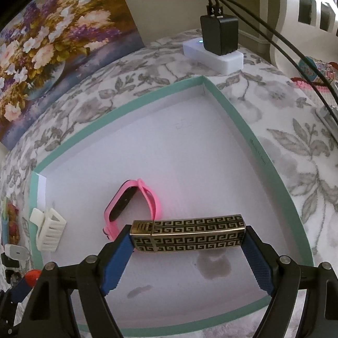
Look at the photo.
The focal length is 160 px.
From the camera's viewpoint, the closer of the spot at pixel column 207, row 110 and the gold-and-black patterned lighter near column 187, row 235 is the gold-and-black patterned lighter near column 187, row 235.
The distance from the camera to the spot at pixel column 61, row 218 is 0.167 metres.
The segment joining the spot at pixel column 61, row 218 and the spot at pixel column 112, row 105 has a length of 0.183 metres.
Looking at the spot at pixel column 256, row 70 and the spot at pixel column 196, row 213, the one further back is the spot at pixel column 256, row 70.
Looking through the camera, the spot at pixel column 128, row 188 is about 0.138 metres away.
The distance from the camera to the spot at pixel column 162, row 268 comes out to 0.121 metres.
A straight line from the gold-and-black patterned lighter near column 187, row 235 to the spot at pixel column 207, row 110 would be 0.144 metres long.
